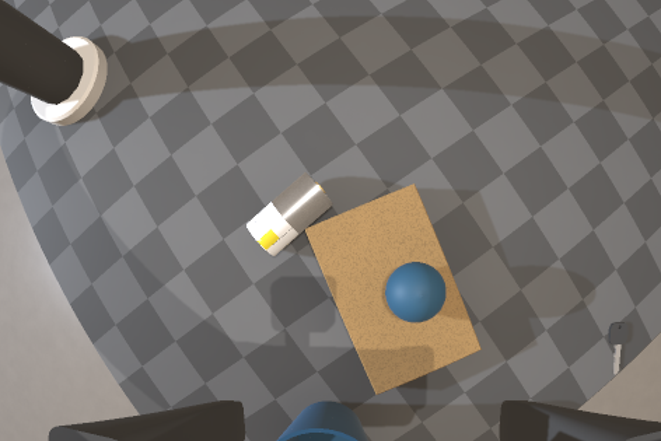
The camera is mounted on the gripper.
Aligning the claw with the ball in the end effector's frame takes 28 mm right and 32 mm up.
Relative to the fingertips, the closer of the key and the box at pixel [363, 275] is the box.
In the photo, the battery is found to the left of the gripper.
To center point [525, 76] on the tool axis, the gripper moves 139 mm right and 216 mm up.
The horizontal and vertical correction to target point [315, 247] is 42 mm left and 62 mm up.
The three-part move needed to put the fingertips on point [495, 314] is 103 mm right, 6 mm up and 212 mm forward.
